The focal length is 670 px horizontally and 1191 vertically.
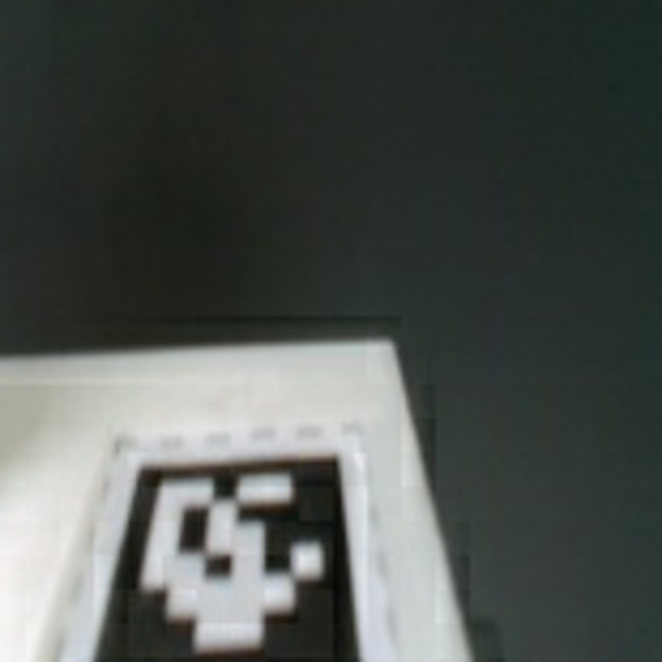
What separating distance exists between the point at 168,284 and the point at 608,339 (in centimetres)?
10.4

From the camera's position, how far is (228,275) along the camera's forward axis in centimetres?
15.2

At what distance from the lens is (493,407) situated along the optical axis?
164mm

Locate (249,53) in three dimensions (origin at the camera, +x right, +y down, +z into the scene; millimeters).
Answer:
(-18, -34, 145)

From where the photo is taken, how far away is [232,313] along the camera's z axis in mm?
154

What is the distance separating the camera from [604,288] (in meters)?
0.162

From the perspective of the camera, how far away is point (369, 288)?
0.512 ft

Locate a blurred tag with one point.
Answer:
(232, 557)

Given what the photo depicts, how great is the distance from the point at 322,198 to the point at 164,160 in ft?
0.116

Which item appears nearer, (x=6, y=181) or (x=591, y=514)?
(x=6, y=181)

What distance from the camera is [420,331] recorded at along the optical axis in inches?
6.26

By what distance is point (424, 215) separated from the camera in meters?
0.155

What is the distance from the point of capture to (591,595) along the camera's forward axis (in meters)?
0.176

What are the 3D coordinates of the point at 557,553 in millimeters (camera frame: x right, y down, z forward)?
(57, 31, 173)

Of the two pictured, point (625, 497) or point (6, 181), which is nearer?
point (6, 181)

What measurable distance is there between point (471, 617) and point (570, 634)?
0.026 meters
